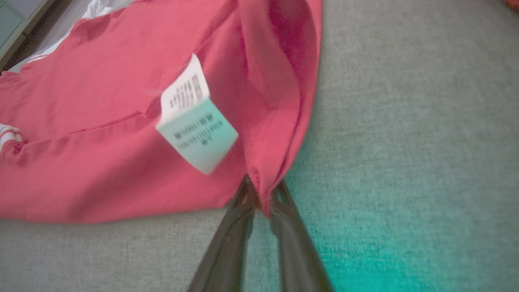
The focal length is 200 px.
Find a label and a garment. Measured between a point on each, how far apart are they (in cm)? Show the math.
Label: at (194, 125), depth ≈ 8.2 cm
Garment: at (101, 142), depth ≈ 13.8 cm
Gap in the image plane ≈ 8.5 cm
Depth gap = 13.8 - 8.2 = 5.6 cm
Straight-line distance = sqrt(gap in the image plane^2 + depth gap^2) = sqrt(8.5^2 + 5.6^2) = 10.2 cm
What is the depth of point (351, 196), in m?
0.09
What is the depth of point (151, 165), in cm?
11.3
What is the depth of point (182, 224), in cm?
11.1
